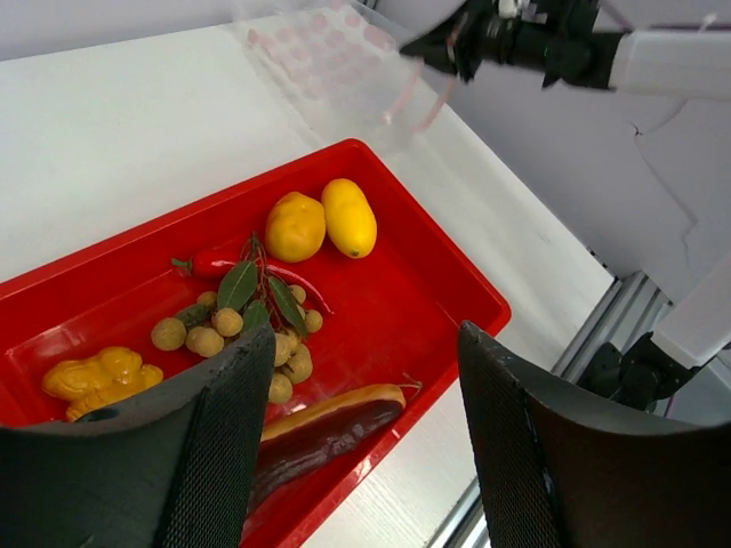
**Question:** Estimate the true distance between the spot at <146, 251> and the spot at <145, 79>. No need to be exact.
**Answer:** The distance is about 30cm.

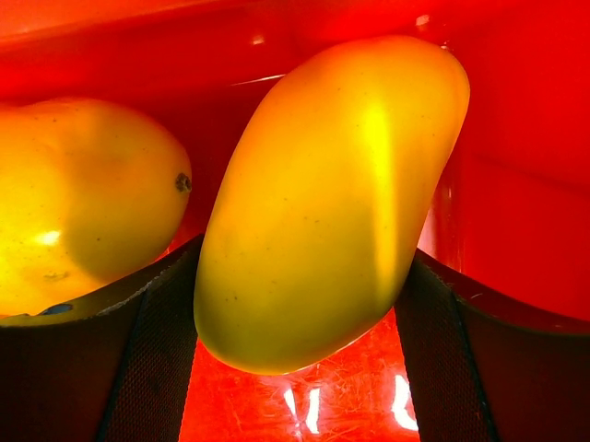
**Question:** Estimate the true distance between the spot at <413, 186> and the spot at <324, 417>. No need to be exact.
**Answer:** The distance is about 15cm.

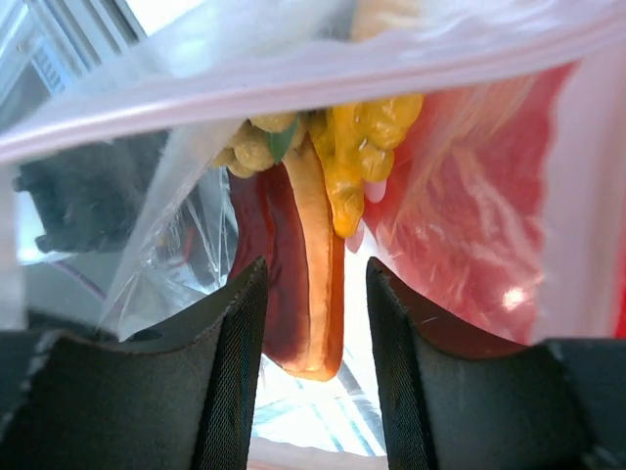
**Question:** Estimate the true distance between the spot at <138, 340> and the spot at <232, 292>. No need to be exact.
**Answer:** The distance is about 3cm.

